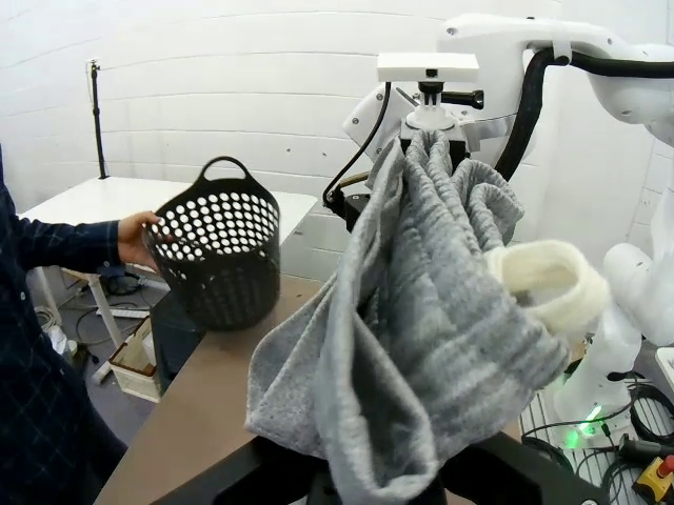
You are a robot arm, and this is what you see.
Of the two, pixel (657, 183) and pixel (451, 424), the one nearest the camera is pixel (451, 424).
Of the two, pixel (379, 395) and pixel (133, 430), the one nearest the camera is pixel (379, 395).
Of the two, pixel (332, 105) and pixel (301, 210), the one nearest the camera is pixel (301, 210).
